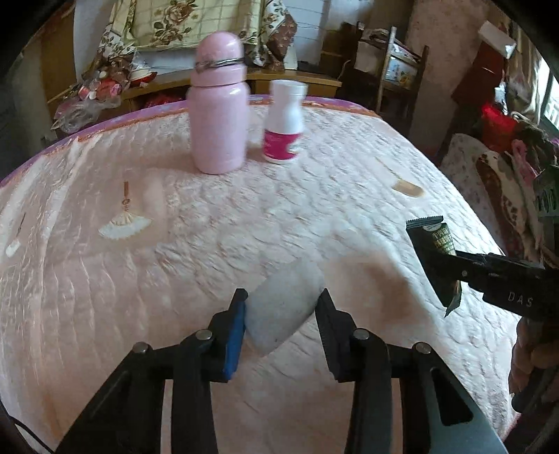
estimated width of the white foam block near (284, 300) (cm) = 3
